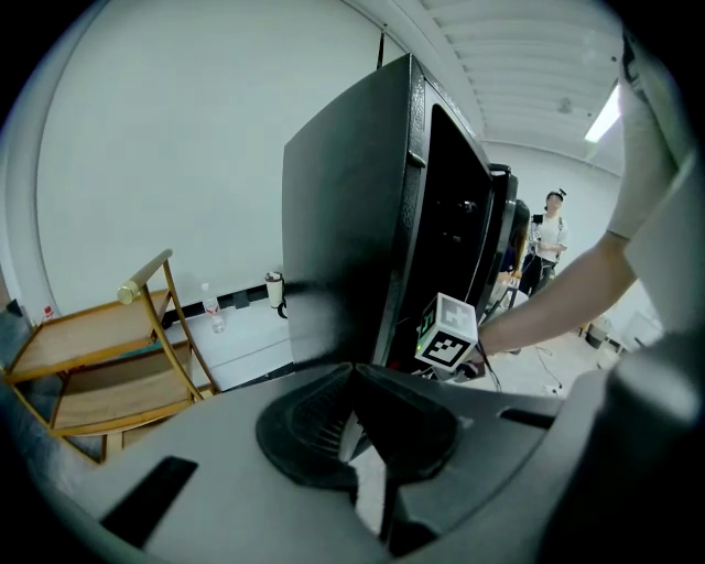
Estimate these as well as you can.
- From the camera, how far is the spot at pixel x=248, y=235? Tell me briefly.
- Around 71.4 cm.
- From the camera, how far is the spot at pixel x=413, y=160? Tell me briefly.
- Around 11.4 cm.
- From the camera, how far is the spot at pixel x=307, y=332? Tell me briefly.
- Around 36.1 cm.
